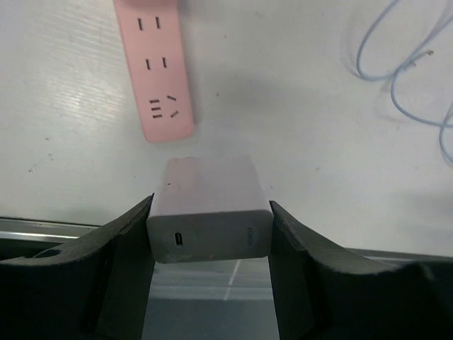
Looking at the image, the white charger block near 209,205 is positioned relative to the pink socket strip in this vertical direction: down.
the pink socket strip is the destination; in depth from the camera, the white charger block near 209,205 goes farther
